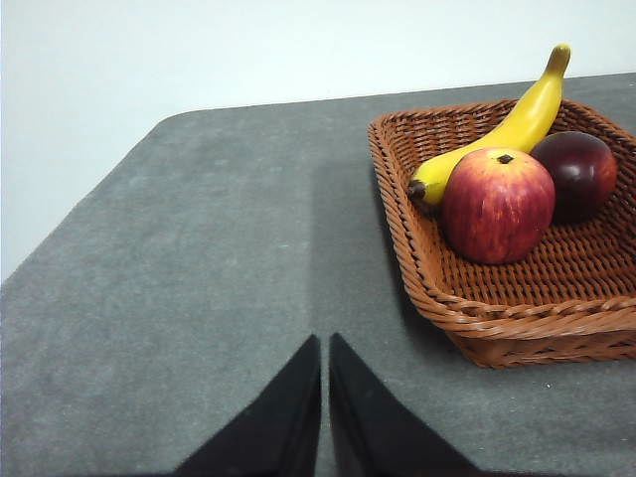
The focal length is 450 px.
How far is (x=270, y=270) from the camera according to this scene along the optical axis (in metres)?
0.353

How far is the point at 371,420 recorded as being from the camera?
0.079 metres

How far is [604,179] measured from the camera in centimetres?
31.6

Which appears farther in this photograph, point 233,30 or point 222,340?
point 233,30

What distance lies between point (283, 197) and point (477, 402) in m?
0.282

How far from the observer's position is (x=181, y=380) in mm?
269

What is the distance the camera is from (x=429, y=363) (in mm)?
261

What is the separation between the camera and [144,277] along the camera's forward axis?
36.1 centimetres

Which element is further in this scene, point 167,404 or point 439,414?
point 167,404

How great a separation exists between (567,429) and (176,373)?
0.705 ft

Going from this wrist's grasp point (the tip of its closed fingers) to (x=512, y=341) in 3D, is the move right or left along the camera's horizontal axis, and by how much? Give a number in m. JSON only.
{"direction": "right", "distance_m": 0.091}

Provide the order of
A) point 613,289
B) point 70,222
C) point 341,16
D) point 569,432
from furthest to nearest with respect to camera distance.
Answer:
point 341,16
point 70,222
point 613,289
point 569,432

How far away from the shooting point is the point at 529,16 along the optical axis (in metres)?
0.652

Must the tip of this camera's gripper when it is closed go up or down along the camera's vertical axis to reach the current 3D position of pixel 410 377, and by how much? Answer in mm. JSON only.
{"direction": "down", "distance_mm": 48}

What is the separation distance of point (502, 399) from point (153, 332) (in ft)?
0.725

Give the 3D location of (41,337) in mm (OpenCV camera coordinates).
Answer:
(-197, 68, 314)

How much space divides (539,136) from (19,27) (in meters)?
0.713

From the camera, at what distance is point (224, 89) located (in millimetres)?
708

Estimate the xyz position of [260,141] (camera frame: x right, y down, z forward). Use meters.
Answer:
(-0.087, -0.131, 0.605)

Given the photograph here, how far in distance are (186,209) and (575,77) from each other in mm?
616

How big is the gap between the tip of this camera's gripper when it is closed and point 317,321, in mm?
178

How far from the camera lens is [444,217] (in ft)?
1.058

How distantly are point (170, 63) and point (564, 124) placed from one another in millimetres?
554

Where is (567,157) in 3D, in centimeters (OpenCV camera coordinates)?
(17.2, -5.8, 32.3)

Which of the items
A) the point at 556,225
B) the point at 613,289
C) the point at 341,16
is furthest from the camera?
the point at 341,16

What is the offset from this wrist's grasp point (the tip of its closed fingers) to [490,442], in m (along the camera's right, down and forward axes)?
(0.078, 0.068, 0.095)

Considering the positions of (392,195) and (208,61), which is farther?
(208,61)
